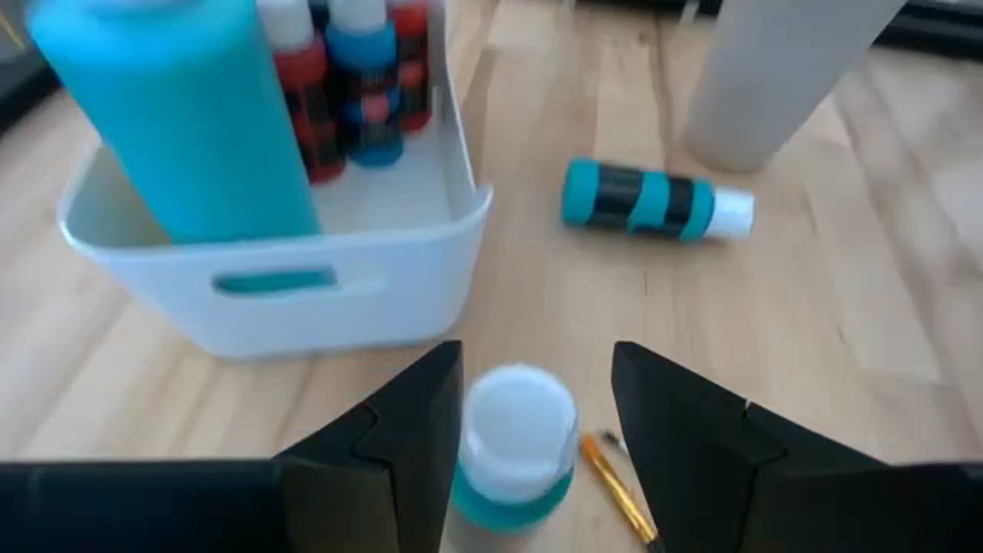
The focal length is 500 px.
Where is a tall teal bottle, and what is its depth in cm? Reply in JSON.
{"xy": [183, 125], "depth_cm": 13.0}
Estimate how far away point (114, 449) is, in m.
0.19
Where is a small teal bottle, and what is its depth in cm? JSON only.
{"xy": [512, 450], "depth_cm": 11.0}
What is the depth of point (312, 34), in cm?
22.1
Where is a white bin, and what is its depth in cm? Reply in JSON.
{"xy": [307, 263], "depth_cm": 16.0}
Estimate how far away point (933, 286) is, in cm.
27.8
